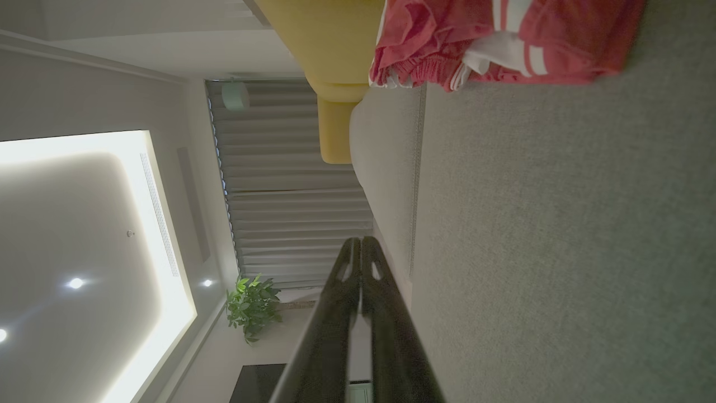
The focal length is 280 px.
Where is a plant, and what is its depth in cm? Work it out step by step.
Pixel: (251, 305)
Endpoints: (229, 325), (272, 287)
Size in pixels = √((272 − 229)² + (325 − 287)²) = 57 px
Real size ≈ 69.7 cm
Distance = focal length × real size / size in pixels = 280 × 69.7 / 57 = 342.4 cm
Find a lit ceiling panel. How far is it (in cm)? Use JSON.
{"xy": [72, 224], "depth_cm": 192.8}
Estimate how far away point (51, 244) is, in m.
1.72
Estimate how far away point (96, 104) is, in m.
2.08
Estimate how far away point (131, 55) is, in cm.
194.9
